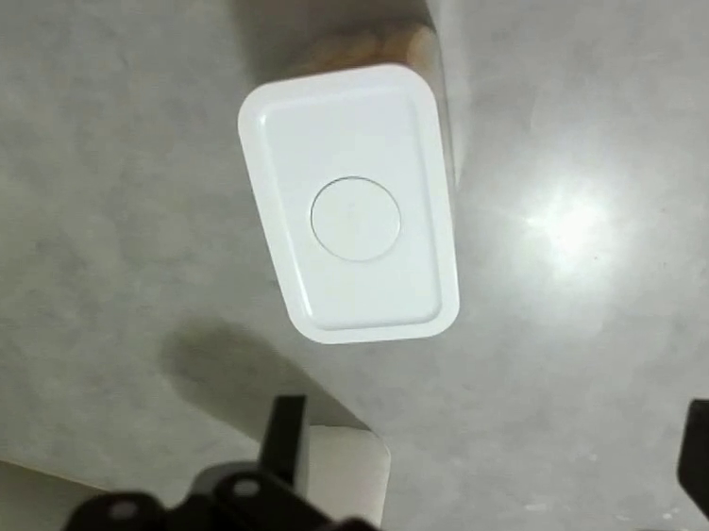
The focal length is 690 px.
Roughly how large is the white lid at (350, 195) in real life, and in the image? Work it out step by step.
Physical span ≈ 15.9 cm
Edge pixels: (332, 73), (372, 340)
Span in the image = √((372 - 332)² + (340 - 73)²) = 270 px
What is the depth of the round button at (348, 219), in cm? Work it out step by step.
Physical span ≈ 5.0 cm
Edge pixels: (312, 219), (399, 219)
Span in the image = 399 - 312 = 87 px
Distance = focal length · physical span / span in the image = 690 · 5.0 / 87 = 39.7 cm
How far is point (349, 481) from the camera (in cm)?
66.4
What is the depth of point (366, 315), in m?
0.424
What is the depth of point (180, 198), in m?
0.585
